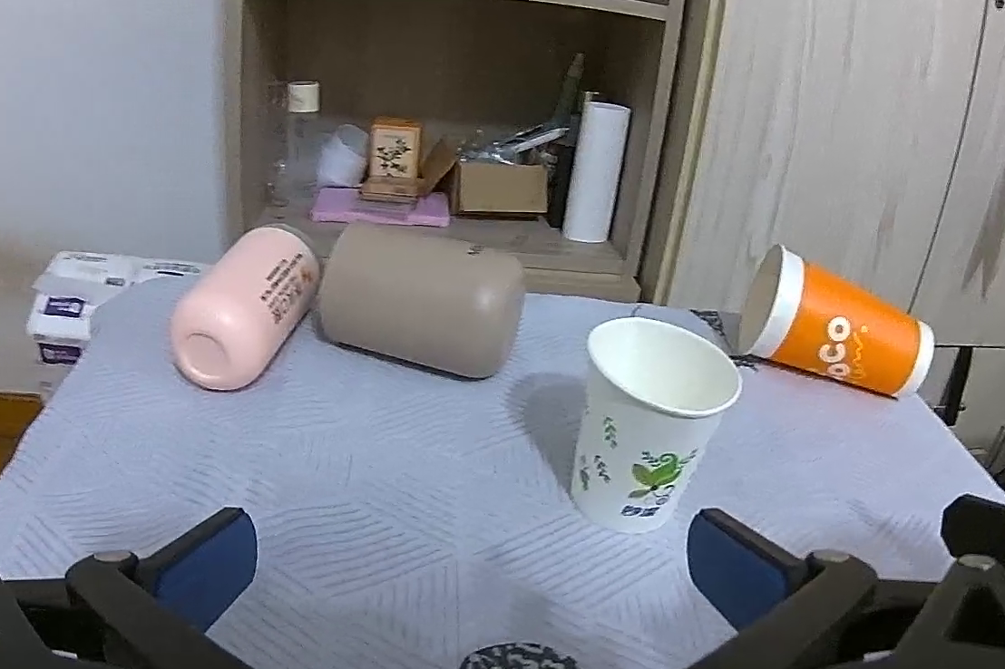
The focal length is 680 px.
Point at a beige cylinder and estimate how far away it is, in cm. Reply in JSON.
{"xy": [434, 302], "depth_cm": 36.7}
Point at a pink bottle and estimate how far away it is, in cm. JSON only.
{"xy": [231, 323], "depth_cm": 33.6}
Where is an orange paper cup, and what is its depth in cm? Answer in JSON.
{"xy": [806, 318], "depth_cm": 40.7}
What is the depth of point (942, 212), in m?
0.717
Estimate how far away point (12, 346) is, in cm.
118.5
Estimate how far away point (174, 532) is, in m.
0.267
